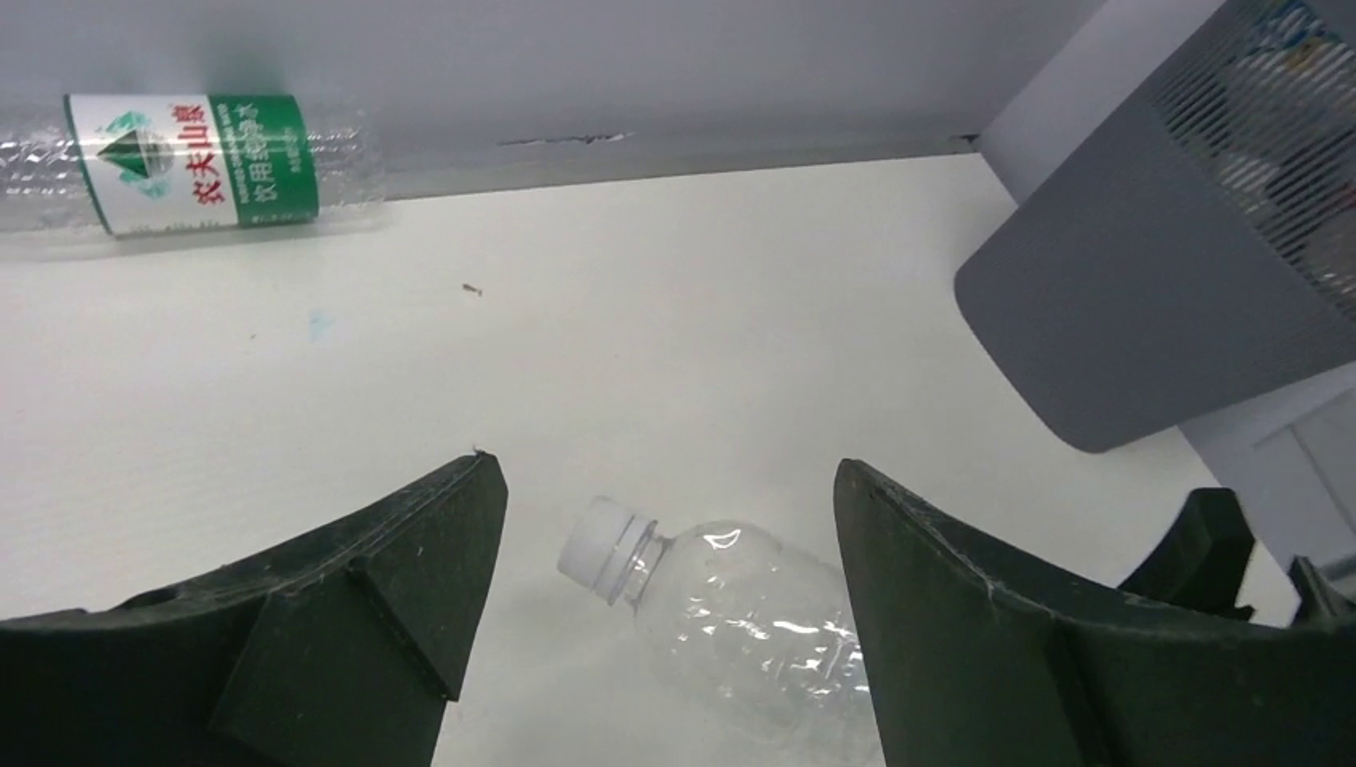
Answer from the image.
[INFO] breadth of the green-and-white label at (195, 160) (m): 0.062
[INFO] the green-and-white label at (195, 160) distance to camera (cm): 31.9
